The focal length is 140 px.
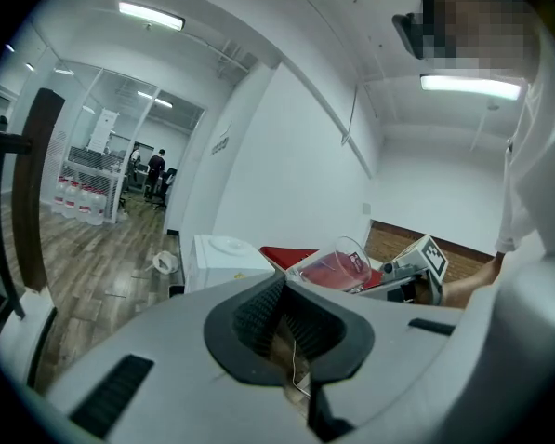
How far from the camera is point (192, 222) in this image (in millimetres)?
1308

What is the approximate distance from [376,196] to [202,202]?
2.67 m

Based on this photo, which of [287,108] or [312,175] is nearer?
[287,108]

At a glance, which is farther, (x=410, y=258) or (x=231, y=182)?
(x=231, y=182)

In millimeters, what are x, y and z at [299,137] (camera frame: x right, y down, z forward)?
(174, -670, 992)

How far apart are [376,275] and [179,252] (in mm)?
2471

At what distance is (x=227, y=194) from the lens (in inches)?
31.06

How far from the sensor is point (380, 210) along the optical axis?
2118mm

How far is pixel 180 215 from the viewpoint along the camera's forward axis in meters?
2.20

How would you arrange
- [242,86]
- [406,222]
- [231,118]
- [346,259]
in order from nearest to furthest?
[346,259] → [231,118] → [242,86] → [406,222]

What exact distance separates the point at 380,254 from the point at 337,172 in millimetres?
1773

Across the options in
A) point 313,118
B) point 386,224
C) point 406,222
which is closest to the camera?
point 313,118

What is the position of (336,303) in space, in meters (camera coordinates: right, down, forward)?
(0.032, 0.045, 0.068)

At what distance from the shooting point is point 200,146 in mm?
2053

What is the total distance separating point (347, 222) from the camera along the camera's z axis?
1.92 m

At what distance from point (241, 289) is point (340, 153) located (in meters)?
1.71

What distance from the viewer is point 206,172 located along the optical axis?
1.31 meters

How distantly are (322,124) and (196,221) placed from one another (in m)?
1.46

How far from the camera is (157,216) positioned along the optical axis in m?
2.67

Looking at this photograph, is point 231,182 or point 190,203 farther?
point 190,203

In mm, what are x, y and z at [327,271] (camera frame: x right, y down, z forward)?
(62, 62, 166)

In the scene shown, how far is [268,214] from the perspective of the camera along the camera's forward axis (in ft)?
3.32

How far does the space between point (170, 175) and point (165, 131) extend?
1356mm
